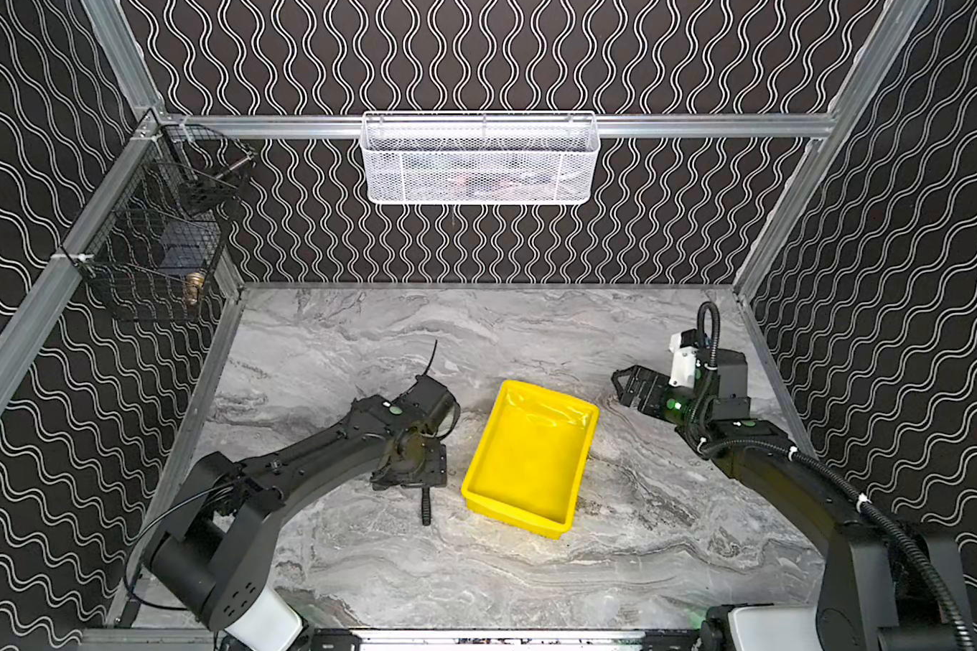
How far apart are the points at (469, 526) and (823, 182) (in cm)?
90.7
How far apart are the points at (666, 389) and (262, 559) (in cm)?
60.2
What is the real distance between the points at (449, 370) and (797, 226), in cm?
76.5
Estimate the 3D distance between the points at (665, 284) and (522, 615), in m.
0.822
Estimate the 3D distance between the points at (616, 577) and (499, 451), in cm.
27.6
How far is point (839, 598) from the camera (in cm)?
45.9
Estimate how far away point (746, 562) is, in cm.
85.0
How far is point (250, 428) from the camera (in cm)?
100.7
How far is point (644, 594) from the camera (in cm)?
82.3
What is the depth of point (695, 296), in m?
1.213
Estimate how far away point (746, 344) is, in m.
1.127
